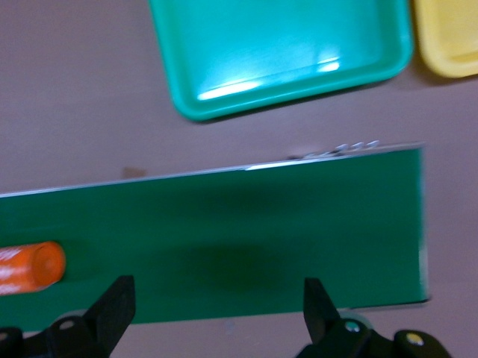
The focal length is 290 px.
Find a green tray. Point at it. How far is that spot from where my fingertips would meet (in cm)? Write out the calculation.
Where the fingertips would meet: pixel (221, 285), depth ≈ 16.4 cm
Green tray: pixel (222, 242), depth ≈ 28.1 cm
Ahead = object depth - fingertip depth = 28.1 - 16.4 = 11.7 cm
Right of the fingertips ≈ -0.7 cm
Down from the fingertips ≈ 0.1 cm
Total distance = sqrt(ahead^2 + right^2 + down^2) = sqrt(11.7^2 + (-0.7)^2 + 0.1^2) = 11.7 cm
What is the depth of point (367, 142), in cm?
32.8
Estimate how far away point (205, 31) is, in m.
0.321
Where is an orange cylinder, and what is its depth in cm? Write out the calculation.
Location: (30, 268)
Edges: (28, 245), (34, 290)
Apparent size = sqrt((34 - 28)^2 + (290 - 245)^2) = 45 px
Real size ≈ 4.3 cm
Depth = focal length * real size / apparent size = 290 * 4.3 / 45 = 27.7 cm
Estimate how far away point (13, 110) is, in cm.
34.8
